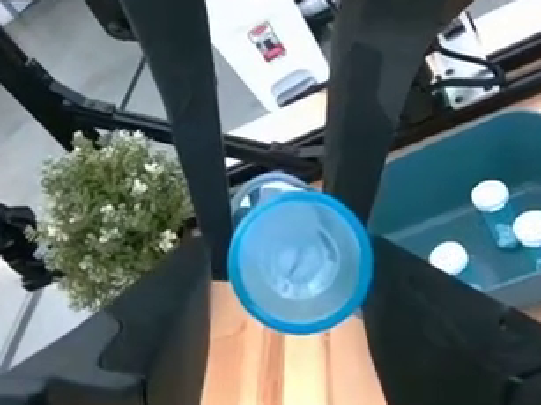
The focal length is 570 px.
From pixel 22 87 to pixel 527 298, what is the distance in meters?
0.528

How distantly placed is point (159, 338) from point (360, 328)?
46.9 cm

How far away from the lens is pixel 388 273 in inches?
3.62

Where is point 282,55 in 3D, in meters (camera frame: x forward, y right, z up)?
(2.354, 0.049, 0.616)

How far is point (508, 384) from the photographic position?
0.062 meters

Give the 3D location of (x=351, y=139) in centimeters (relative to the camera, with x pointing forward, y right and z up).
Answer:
(12.2, 1.7, 1.3)

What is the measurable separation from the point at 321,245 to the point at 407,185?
453mm

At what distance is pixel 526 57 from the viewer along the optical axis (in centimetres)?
60.8

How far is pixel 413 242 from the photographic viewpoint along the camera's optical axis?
54.3cm

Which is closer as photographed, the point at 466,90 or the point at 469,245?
the point at 469,245

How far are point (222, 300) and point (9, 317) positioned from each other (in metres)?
2.197

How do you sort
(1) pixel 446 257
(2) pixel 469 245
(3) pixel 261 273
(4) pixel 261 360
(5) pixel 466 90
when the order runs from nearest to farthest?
(3) pixel 261 273 → (1) pixel 446 257 → (2) pixel 469 245 → (4) pixel 261 360 → (5) pixel 466 90

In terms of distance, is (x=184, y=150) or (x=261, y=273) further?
(x=184, y=150)

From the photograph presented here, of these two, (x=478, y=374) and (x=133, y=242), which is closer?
(x=478, y=374)

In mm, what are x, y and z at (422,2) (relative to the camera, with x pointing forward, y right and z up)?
(116, 31, 41)

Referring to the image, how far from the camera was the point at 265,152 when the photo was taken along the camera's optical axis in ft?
2.173

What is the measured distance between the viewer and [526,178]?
51.0cm

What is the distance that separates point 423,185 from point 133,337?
0.488 m

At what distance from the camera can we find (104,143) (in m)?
0.582

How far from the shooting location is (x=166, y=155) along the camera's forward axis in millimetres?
618

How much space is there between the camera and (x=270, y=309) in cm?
8.9

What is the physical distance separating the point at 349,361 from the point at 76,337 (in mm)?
458

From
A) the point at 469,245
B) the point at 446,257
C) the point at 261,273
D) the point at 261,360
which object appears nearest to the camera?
the point at 261,273
